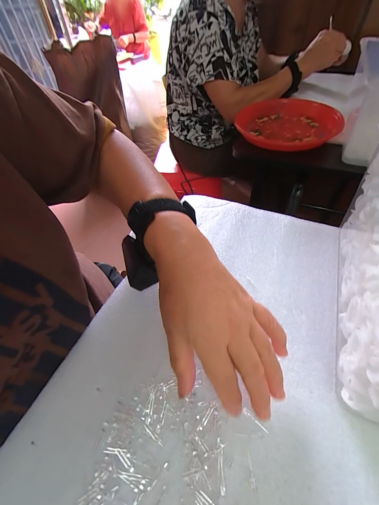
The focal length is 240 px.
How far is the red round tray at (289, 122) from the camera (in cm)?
58.3
